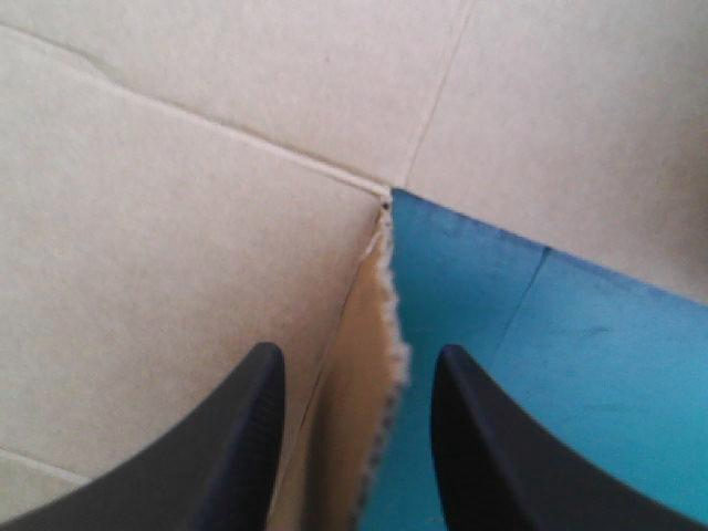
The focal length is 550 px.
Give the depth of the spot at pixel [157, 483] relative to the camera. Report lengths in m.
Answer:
About 0.068 metres from the camera.
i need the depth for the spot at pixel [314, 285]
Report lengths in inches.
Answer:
The depth is 5.6 inches.
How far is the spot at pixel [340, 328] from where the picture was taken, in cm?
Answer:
Estimated at 14.2 centimetres.
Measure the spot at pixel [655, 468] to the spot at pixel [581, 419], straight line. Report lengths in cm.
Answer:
2.5 centimetres
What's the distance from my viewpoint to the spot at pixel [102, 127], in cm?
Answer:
Looks like 13.5 centimetres.
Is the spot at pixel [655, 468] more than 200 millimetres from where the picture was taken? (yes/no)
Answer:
No
